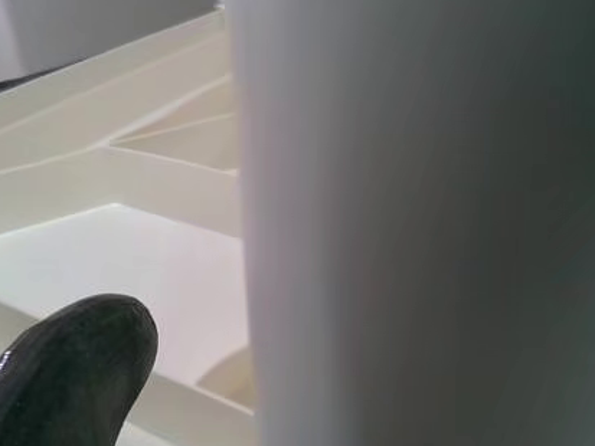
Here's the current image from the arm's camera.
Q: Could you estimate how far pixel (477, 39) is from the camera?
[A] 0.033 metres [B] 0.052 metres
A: [B]
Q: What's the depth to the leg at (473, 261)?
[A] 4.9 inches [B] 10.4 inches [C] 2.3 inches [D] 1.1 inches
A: [C]
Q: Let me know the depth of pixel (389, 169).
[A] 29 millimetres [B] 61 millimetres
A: [B]
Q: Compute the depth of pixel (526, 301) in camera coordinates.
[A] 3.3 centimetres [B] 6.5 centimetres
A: [B]
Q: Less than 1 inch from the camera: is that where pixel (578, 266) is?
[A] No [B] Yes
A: [A]
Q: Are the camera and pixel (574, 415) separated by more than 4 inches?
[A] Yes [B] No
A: [B]
